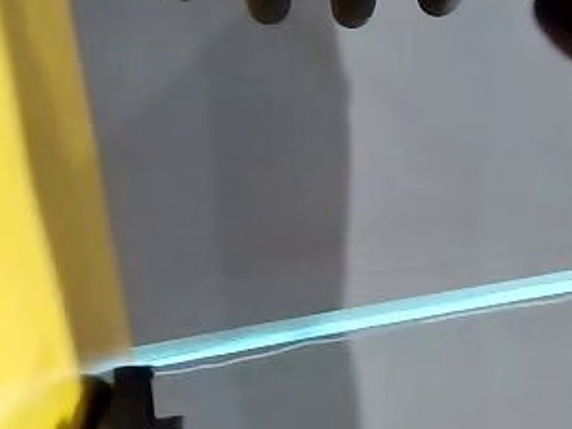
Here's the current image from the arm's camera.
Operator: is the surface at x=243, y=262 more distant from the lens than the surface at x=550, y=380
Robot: no
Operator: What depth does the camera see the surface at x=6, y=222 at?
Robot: 24.4 cm
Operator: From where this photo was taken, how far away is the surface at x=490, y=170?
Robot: 70.3 cm
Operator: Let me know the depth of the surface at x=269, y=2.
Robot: 17.8 cm
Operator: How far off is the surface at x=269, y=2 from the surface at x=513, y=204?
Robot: 61.5 cm
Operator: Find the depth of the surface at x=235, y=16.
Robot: 61.2 cm
